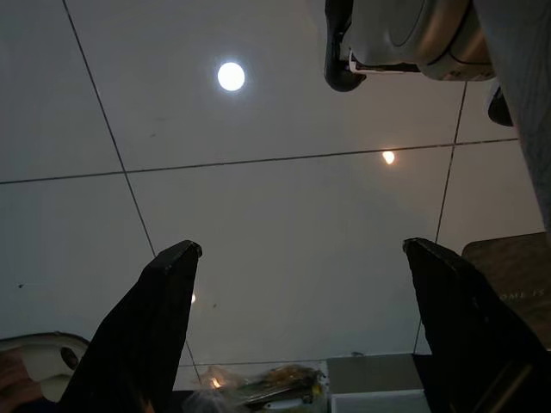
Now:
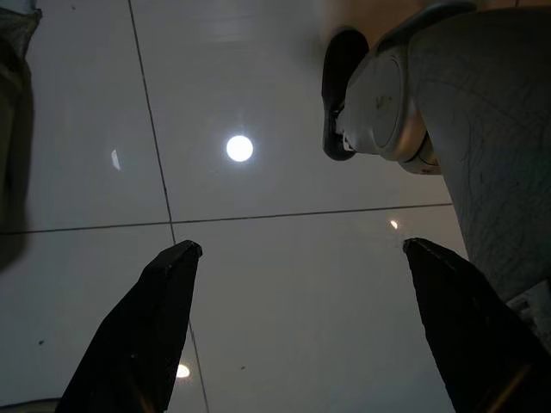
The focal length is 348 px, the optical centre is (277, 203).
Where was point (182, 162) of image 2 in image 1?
[126, 108]
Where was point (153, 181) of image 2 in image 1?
[99, 130]
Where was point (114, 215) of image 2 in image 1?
[64, 166]
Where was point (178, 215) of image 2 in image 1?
[132, 164]
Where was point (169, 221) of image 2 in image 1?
[122, 171]
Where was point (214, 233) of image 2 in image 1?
[171, 182]
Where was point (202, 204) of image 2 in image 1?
[154, 153]
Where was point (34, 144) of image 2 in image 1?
out of view
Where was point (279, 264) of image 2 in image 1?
[240, 212]
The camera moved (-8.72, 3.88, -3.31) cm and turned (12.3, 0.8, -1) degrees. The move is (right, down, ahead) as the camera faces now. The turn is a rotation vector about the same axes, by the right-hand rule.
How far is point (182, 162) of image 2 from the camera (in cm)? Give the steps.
Same point in image 1: (126, 108)
Lens distortion: small
Without the rotation = (126, 108) rotated by (-12.3, -0.8, 1) degrees = (127, 182)
Parallax in x = 127 - 182 = -55 px
Pixels from centre = 127 - 277 = -150 px
Depth = (focal length * move right - pixels from centre * move ahead) / parallax = (348 * (-8.72) - (-150) * (-3.31)) / (-55) = (-3034.56 - 496.5) / (-55) = -3531.06 / (-55) = 64.2 cm
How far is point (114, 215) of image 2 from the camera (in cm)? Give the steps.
Same point in image 1: (64, 166)
Lens distortion: small
Without the rotation = (64, 166) rotated by (-12.3, -0.8, 1) degrees = (57, 237)
Parallax in x = 57 - 114 = -57 px
Pixels from centre = 57 - 277 = -220 px
Depth = (focal length * move right - pixels from centre * move ahead) / parallax = (348 * (-8.72) - (-220) * (-3.31)) / (-57) = (-3034.56 - 728.2) / (-57) = -3762.76 / (-57) = 66.0 cm
